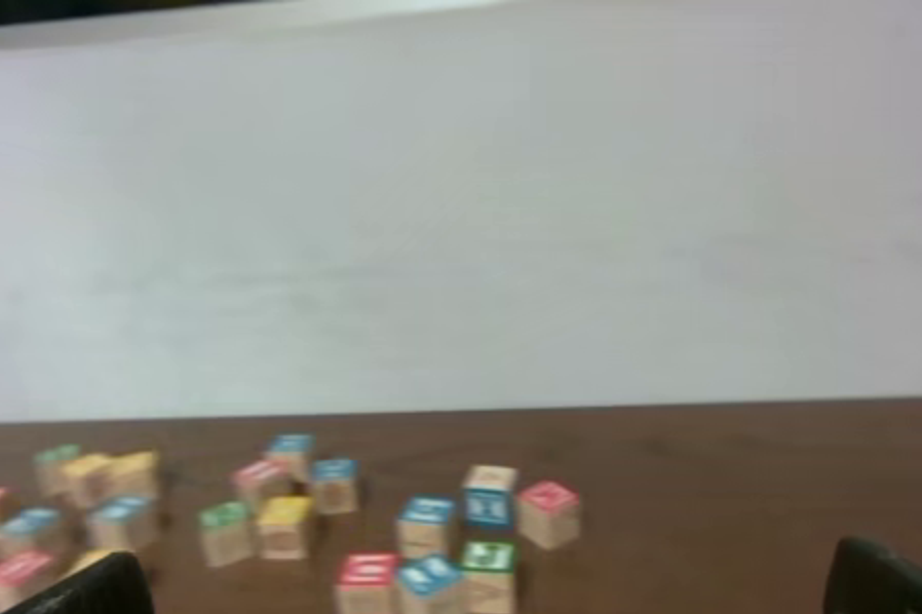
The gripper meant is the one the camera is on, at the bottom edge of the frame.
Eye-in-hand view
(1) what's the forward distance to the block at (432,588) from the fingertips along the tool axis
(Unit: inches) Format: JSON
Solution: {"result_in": 8.3}
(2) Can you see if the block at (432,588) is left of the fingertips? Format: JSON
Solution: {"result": true}
